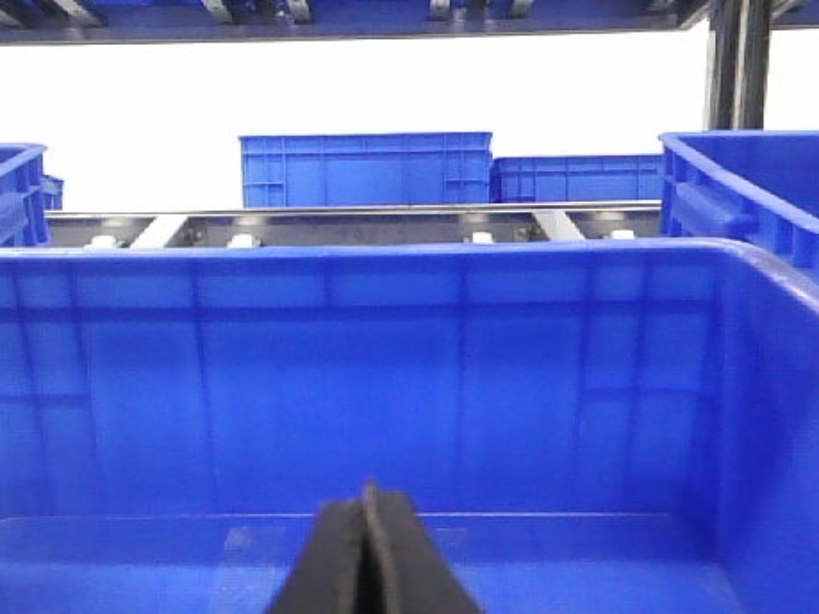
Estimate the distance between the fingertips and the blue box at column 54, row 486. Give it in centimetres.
Around 42.6 cm, I'd say.
